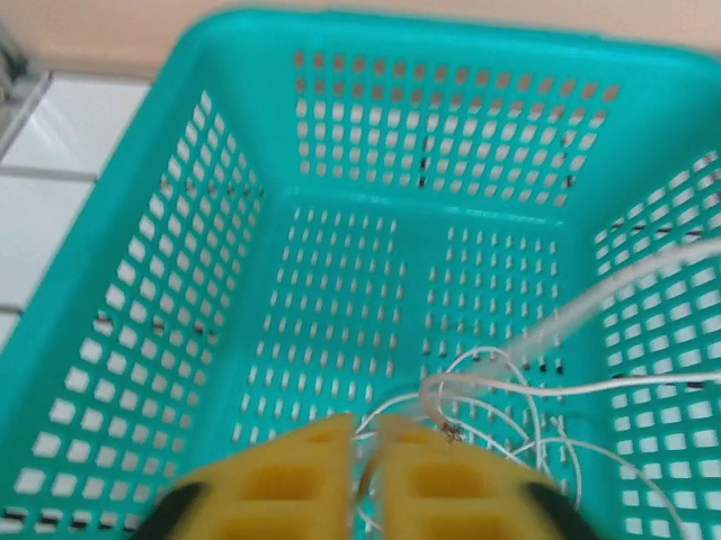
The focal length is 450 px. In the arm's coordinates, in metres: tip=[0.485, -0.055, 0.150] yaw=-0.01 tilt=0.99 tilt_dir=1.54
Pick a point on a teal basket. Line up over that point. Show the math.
Teal basket: at (339, 201)
Where the gripper would land: (353, 488)
Gap right in the image ~ -0.011 m
Gap up in the image ~ 0.167 m
Image right, in the arm's axes = (cos(yaw), sin(yaw)) = (cos(-0.01), sin(-0.01)) = (1.000, -0.010)
Image up, in the arm's axes = (-sin(yaw), cos(yaw)) = (0.010, 1.000)
Move = gap right * image right + gap up * image up = -0.011 * (1.000, -0.010) + 0.167 * (0.010, 1.000) = (-0.009, 0.167) m
New position = tip + move = (0.485, -0.055) + (-0.009, 0.167) = (0.476, 0.112) m
Distance to move = sqrt((-0.009)**2 + 0.167**2) = 0.167 m
Lined up before the move (within 0.02 m)? 0.167 >= 0.02, so no
